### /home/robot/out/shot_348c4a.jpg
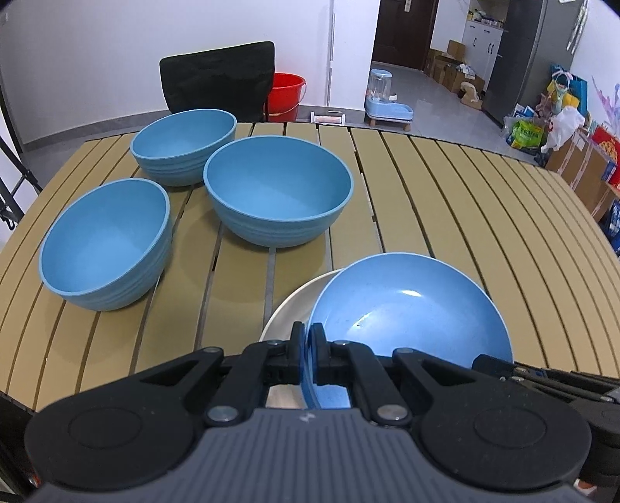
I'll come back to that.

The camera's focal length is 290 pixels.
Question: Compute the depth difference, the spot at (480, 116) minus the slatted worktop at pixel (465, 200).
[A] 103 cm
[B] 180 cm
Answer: B

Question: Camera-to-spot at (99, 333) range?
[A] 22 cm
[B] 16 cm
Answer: A

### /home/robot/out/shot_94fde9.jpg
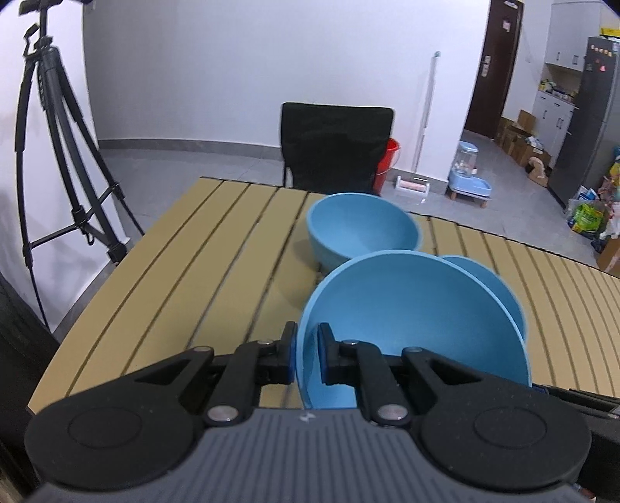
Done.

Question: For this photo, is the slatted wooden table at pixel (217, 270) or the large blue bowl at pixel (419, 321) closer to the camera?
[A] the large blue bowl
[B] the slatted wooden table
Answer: A

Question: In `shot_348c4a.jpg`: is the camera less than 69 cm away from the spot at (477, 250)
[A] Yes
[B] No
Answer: A

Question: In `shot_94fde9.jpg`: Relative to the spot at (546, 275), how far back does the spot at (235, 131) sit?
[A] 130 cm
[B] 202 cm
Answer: A

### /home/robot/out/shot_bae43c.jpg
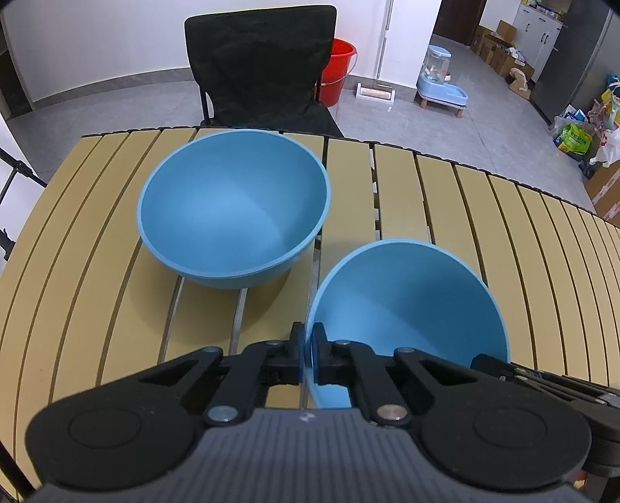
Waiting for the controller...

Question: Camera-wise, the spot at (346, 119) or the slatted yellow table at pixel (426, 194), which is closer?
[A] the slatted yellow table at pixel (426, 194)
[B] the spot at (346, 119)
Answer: A

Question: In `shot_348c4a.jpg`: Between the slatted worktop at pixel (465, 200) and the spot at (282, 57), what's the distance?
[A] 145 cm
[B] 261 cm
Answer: A

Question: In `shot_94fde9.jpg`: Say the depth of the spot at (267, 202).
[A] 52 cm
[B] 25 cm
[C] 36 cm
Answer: A

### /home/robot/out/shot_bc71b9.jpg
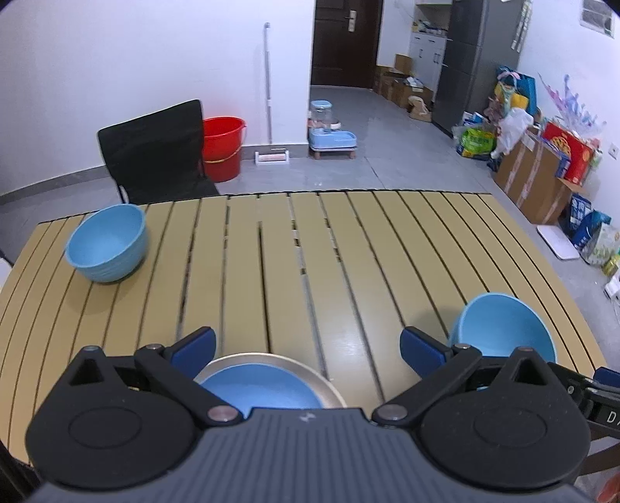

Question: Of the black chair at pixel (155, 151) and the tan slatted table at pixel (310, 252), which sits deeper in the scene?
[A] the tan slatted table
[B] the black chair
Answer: B

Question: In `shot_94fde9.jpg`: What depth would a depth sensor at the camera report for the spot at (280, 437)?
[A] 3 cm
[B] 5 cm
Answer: B

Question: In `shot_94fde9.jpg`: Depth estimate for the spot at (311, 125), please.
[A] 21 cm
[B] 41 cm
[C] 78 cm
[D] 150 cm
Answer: C

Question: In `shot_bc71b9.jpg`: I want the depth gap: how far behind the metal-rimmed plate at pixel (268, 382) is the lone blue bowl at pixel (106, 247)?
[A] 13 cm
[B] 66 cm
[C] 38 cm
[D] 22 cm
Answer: A

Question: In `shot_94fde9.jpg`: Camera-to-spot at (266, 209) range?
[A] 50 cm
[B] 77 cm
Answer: A

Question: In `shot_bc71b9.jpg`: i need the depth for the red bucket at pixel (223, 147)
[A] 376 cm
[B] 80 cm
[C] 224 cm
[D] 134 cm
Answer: D

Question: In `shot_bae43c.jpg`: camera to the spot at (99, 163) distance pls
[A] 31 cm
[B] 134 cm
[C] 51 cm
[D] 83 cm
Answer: A

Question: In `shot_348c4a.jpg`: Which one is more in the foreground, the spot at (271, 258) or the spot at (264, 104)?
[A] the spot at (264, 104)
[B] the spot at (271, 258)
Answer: B

